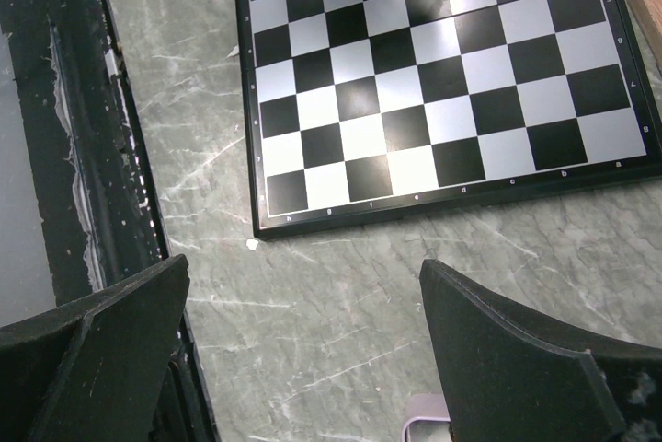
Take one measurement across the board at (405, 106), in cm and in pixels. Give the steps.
Actual size ≈ 28.1 cm
Edge pixels: (246, 119), (648, 87)
Size in the image = √((648 - 246)² + (119 - 87)²) = 403 px
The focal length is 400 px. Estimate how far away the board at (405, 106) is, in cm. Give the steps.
Distance from the camera = focal length · actual size / size in the image = 400 · 28.1 / 403 = 27.9 cm
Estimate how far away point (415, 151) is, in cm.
28.5
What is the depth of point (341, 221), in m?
0.293
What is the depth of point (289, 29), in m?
0.329
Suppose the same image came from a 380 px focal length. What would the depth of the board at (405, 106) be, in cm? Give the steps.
Distance from the camera = focal length · actual size / size in the image = 380 · 28.1 / 403 = 26.5 cm
